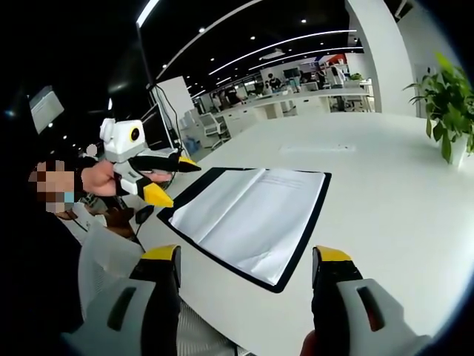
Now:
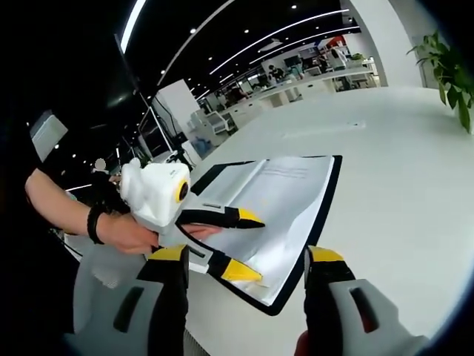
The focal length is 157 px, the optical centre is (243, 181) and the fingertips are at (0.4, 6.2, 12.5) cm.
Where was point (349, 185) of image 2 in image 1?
[336, 199]
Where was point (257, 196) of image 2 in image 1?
[258, 200]
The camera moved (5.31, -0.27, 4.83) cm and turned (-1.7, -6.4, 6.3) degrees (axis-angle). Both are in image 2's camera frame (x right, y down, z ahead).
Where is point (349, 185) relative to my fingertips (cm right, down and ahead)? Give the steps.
In image 1: (336, 199)
Lens distortion: too large to triangulate
Depth ≈ 21.9 cm
Right of the camera ≈ 17.9 cm
Down from the camera ≈ 0.8 cm
Offset = (right, down, depth) − fingertips = (17.9, 0.8, 21.9) − (0.4, 6.2, 12.5) = (17.5, -5.4, 9.4) cm
Is that point where the fingertips would close? no
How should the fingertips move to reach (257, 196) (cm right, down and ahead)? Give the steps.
In image 1: (258, 200)
Lens distortion: small
With the camera's turn undone = (258, 200) rotated by (1.7, 6.4, -6.3) degrees = (278, 193)
Disparity in x = 278 − 257 = 21 px
Pixels from centre = 278 − 243 = 35 px
Depth = (focal length × move right − pixels from centre × move ahead) ÷ disparity = (157 × 5.31 − 35 × 4.83) ÷ 21 = (833.67 − 169.05) ÷ 21 = 664.62 ÷ 21 = 31.6 cm
Right of the camera = (x − centre x) × depth ÷ focal length = (257 − 243) × 31.6 ÷ 157 = 2.8 cm
Down from the camera = (y − centre y) × depth ÷ focal length = (196 − 181) × 31.6 ÷ 157 = 3.0 cm
Offset = (right, down, depth) − fingertips = (2.8, 3.0, 31.6) − (0.4, 6.2, 12.5) = (2.4, -3.2, 19.1) cm
Is that point where the fingertips would close? no
